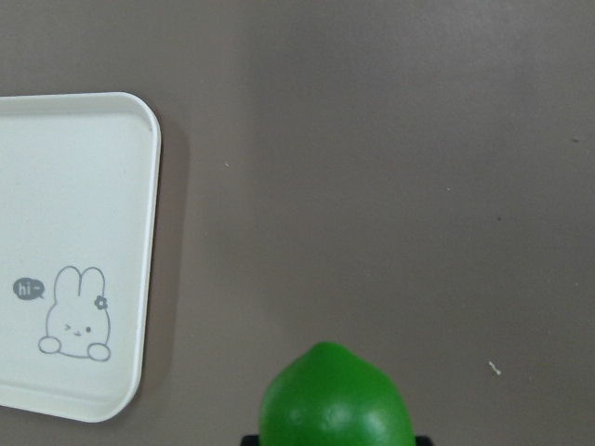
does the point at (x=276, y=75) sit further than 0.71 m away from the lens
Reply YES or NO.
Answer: NO
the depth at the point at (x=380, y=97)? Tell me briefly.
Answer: The point at (x=380, y=97) lies at roughly 26.7 cm from the camera.
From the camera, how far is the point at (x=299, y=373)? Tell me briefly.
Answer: The range from the camera to the point at (x=299, y=373) is 14.0 cm.
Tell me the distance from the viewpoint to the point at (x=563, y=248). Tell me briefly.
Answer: The camera sees the point at (x=563, y=248) at a depth of 23.5 cm.
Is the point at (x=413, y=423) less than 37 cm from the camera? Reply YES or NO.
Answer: YES
